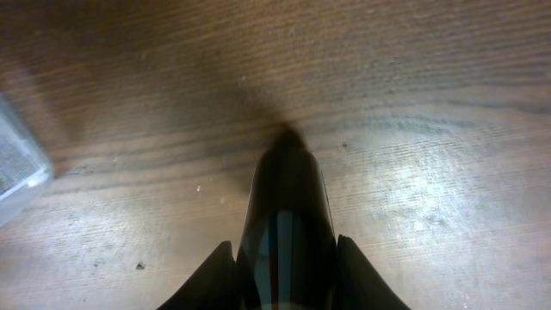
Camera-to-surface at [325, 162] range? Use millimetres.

150

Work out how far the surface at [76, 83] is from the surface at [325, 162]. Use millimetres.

131

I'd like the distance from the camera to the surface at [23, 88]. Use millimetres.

137

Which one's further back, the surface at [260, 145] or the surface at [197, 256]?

surface at [197, 256]

